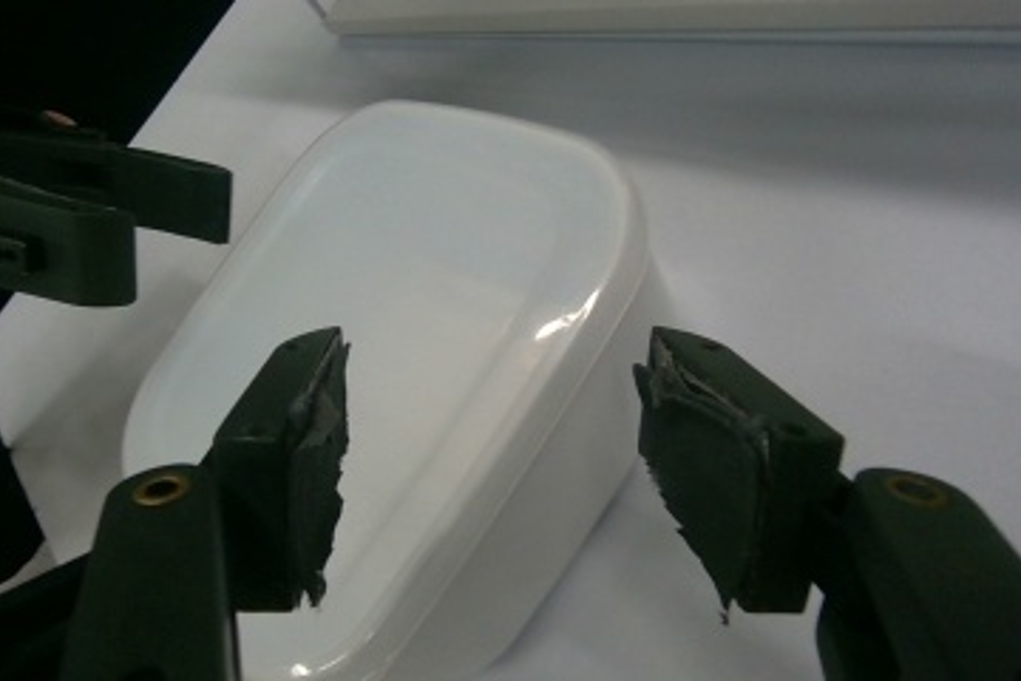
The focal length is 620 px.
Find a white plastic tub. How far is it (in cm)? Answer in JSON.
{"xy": [446, 234], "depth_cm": 13.2}
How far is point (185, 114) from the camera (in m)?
0.406
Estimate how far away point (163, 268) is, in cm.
33.2
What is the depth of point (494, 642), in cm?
14.7
